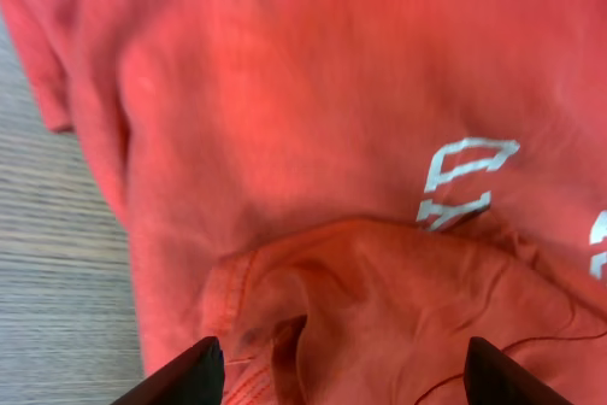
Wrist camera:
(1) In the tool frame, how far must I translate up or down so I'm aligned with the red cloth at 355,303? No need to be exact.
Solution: down 3 centimetres
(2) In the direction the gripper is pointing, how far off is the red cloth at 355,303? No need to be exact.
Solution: about 6 centimetres
